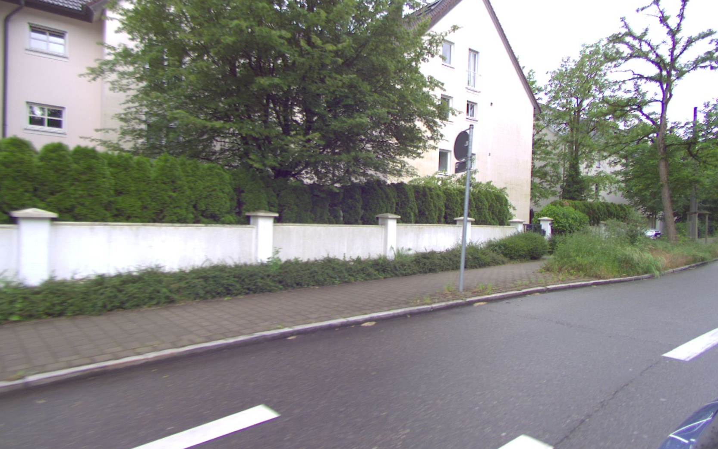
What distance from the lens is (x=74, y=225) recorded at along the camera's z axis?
6.43 m

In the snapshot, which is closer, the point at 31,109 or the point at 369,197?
the point at 369,197

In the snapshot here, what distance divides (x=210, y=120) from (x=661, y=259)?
516 inches

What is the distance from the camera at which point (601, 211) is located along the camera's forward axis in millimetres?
24215

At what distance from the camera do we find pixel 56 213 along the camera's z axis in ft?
20.5

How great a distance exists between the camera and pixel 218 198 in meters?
8.46

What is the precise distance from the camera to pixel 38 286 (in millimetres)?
5895

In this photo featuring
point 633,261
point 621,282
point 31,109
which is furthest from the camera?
point 31,109

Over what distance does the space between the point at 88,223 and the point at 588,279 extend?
10.7 meters

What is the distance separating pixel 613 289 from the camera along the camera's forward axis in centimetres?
972

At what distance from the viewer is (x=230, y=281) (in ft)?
24.3

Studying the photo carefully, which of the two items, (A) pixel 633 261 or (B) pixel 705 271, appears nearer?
(A) pixel 633 261

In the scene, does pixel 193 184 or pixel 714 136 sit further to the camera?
pixel 714 136

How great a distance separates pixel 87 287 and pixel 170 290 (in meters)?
1.16

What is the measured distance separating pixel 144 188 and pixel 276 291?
298 centimetres

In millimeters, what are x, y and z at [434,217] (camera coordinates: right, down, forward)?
(2334, -205, 13423)

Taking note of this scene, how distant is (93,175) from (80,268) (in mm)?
1483

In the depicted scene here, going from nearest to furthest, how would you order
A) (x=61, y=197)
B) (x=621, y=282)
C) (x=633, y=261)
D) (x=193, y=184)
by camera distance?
(x=61, y=197), (x=193, y=184), (x=621, y=282), (x=633, y=261)

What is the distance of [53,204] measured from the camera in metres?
6.46

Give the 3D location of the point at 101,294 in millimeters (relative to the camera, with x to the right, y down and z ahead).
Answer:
(-3782, 986, 6111)

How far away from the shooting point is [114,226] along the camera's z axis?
6.86 m

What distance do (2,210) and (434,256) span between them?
31.0 ft

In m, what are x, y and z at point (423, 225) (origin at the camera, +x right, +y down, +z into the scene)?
(1.87, 0.01, 12.68)
